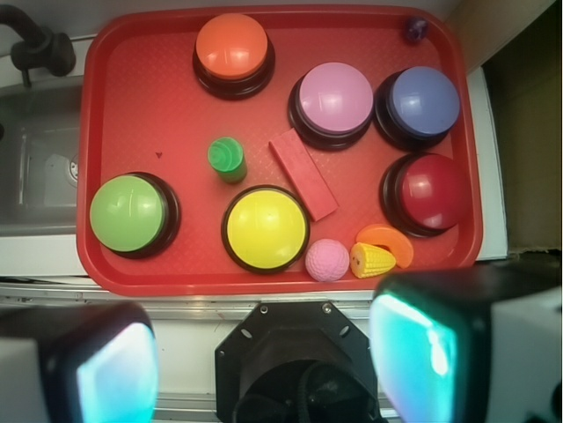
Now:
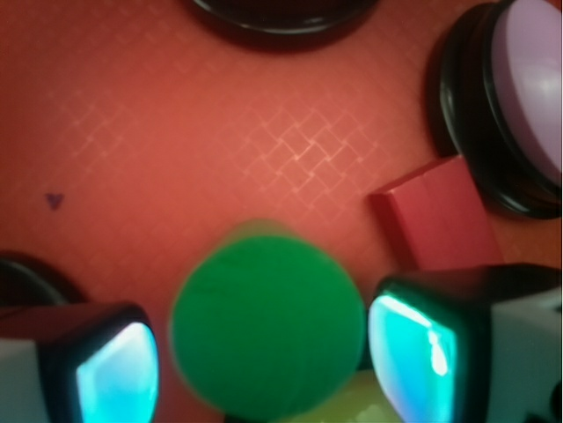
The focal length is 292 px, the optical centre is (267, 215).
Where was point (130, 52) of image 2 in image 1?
[184, 103]
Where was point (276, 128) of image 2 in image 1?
[235, 126]
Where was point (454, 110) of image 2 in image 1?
[292, 114]
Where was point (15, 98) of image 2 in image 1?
[141, 120]
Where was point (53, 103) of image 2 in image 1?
[157, 121]
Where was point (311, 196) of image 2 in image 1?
[248, 148]
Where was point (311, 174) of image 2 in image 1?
[248, 140]
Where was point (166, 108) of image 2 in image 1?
[197, 122]
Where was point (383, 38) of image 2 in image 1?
[272, 92]
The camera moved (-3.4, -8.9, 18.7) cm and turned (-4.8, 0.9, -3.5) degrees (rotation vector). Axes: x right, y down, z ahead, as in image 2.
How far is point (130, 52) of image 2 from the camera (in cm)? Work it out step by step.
Match in image 1: (184, 103)
Lens distortion: too large to triangulate
Estimated depth ≈ 10.1 cm
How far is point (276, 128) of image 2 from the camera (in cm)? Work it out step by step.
Match in image 1: (235, 126)
Lens distortion: small
Without the rotation = (235, 126) rotated by (4.8, -0.9, 3.5) degrees = (236, 96)
Parallax in x = 236 - 276 = -40 px
Pixels from centre = 236 - 267 = -31 px
Depth = (focal length * move right - pixels from centre * move ahead) / parallax = (292 * (-3.4) - (-31) * 18.7) / (-40) = (-992.8 - (-579.7)) / (-40) = -413.1 / (-40) = 10.3 cm
